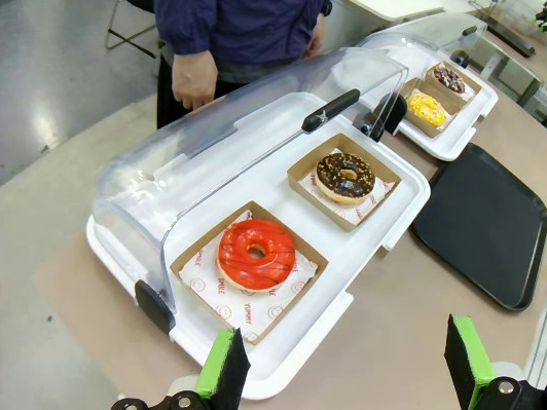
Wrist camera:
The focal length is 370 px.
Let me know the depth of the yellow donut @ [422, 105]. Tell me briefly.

The z-distance from the camera to the yellow donut @ [422, 105] is 73.8 centimeters.

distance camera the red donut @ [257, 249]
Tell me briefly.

From the lens, the red donut @ [257, 249] is about 44.3 centimeters away.

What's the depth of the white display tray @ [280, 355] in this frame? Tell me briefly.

Seen from the camera, the white display tray @ [280, 355] lies at a depth of 40.1 centimeters.

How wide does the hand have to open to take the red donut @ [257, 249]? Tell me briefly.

The red donut @ [257, 249] measures 9.1 centimeters across.

